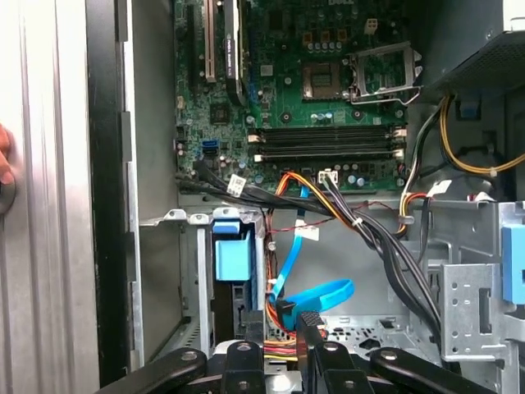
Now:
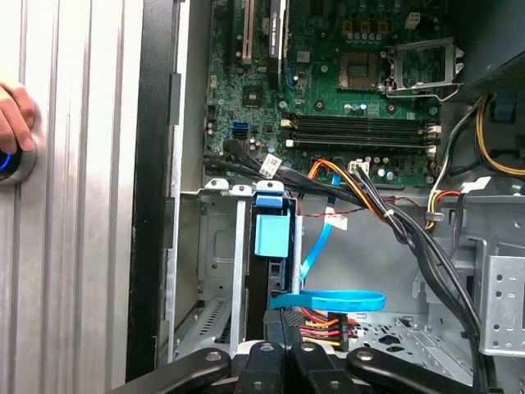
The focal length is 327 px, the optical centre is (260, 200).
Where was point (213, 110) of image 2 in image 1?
[182, 131]
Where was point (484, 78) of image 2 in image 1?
[441, 81]
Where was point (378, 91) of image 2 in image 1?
[343, 98]
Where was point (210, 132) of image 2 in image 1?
[180, 153]
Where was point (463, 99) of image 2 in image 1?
[427, 100]
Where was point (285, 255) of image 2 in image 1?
[247, 278]
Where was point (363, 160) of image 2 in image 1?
[332, 169]
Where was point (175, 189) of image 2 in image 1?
[134, 223]
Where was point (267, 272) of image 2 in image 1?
[230, 296]
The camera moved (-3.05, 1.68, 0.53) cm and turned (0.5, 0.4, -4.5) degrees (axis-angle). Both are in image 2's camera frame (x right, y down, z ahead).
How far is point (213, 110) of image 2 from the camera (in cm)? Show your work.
Match in image 1: (182, 131)
Lens distortion: small
Corrected for the turn = (182, 131) rotated by (-0.5, -0.4, 4.5) degrees = (185, 128)
Disparity in x = 185 - 213 = -28 px
Pixels from centre = 185 - 260 = -75 px
Depth = (focal length * move right - pixels from centre * move ahead) / disparity = (327 * (-3.05) - (-75) * 0.53) / (-28) = (-997.35 - (-39.75)) / (-28) = -957.6 / (-28) = 34.2 cm
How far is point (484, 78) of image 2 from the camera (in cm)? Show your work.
Match in image 1: (441, 81)
Lens distortion: small
Corrected for the turn = (441, 81) rotated by (-0.5, -0.4, 4.5) degrees = (446, 99)
Disparity in x = 446 - 484 = -38 px
Pixels from centre = 446 - 260 = 186 px
Depth = (focal length * move right - pixels from centre * move ahead) / disparity = (327 * (-3.05) - 186 * 0.53) / (-38) = (-997.35 - 98.58) / (-38) = -1095.93 / (-38) = 28.8 cm
